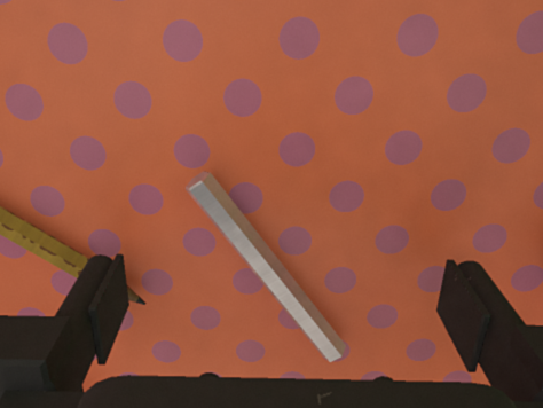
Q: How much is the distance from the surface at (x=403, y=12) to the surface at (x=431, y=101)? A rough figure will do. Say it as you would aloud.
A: twenty-six millimetres
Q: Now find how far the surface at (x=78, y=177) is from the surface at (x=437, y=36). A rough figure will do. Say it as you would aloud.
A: one hundred thirteen millimetres
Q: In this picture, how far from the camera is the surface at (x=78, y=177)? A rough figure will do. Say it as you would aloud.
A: one hundred fifty-five millimetres
